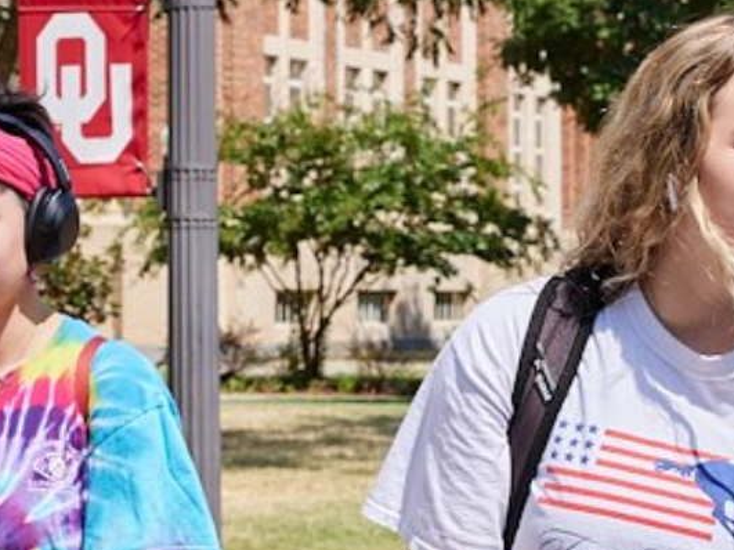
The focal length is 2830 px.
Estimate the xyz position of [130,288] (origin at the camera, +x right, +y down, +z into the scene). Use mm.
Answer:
(-3276, 186, 40317)

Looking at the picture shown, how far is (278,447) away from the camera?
23305 mm

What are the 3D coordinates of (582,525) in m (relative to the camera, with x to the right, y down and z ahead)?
(0.28, 0.32, 3.64)

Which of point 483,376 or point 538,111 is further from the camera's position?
point 538,111

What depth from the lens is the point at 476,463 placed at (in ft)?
12.1

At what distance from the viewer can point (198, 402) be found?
918 cm

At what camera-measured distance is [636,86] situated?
389cm

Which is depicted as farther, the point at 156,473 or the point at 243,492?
the point at 243,492

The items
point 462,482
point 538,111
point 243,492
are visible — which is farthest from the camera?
point 538,111

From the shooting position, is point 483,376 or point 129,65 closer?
point 483,376

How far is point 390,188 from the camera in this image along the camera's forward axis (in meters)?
32.1

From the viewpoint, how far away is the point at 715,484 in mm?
3642

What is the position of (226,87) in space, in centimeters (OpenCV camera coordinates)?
(-207, -279, 4271)

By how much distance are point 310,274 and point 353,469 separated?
16.7 m

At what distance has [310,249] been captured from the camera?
35.7 m

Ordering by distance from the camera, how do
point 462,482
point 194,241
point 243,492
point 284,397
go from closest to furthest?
point 462,482 < point 194,241 < point 243,492 < point 284,397

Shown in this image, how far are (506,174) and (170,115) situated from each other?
23583 mm

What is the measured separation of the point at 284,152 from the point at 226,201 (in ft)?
10.0

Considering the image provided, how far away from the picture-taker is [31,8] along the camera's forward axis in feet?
30.5

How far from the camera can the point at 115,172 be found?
925 cm

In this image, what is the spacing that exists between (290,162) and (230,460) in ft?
38.3

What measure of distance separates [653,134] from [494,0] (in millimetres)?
19493

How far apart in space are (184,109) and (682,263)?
5.55m
